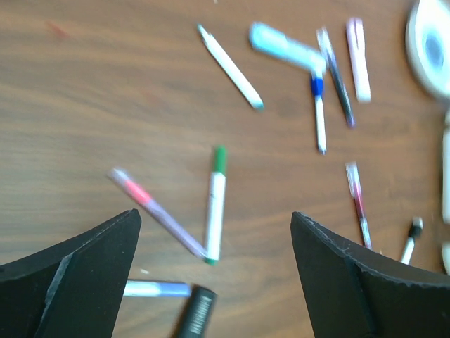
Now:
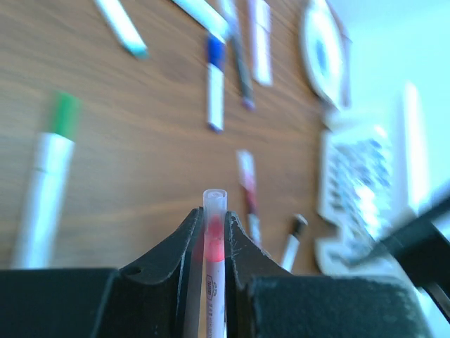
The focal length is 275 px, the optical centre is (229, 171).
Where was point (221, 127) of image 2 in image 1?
[325, 148]
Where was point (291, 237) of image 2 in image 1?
[409, 239]
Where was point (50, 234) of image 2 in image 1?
[219, 235]
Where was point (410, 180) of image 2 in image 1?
out of view
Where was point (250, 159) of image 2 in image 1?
[355, 170]
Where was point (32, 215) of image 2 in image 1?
[209, 223]
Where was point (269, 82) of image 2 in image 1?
[369, 98]
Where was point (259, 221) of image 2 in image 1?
[367, 225]
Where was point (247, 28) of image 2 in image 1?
[345, 55]
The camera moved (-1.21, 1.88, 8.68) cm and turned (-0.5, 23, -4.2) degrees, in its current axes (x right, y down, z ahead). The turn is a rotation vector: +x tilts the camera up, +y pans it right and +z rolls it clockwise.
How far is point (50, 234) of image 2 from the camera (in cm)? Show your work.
Same point in image 1: (219, 235)
Lens distortion: small
With the camera's turn undone = (219, 235) rotated by (0.5, -23, 4.2) degrees = (95, 234)
Shift in x = 95 - 50 = 45 px
Pixels from centre = 95 - 229 = -134 px
Depth = (focal length · move right - pixels from centre · move ahead) / shift = (275 · (-1.21) - (-134) · 8.68) / 45 = (-332.75 - (-1163.12)) / 45 = 830.37 / 45 = 18.5 cm
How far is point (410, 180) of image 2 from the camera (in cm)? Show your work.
Same point in image 1: out of view, so can't triangulate
Depth ≈ 41.6 cm
